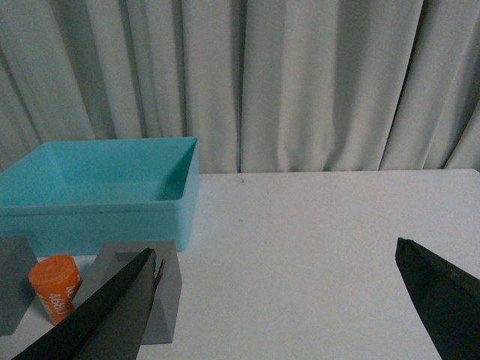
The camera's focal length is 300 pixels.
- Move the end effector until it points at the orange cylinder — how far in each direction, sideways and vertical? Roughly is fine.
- Move 21 centimetres to the left and 19 centimetres down.
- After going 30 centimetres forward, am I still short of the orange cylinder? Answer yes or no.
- no
